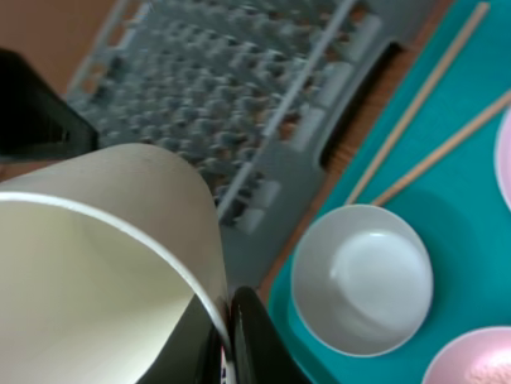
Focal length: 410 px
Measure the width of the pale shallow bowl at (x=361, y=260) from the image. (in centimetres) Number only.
11.4
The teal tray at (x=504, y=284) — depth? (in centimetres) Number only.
30.4
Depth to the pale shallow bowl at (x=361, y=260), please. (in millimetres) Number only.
375
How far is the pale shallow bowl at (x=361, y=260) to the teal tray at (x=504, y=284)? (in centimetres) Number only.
11.0
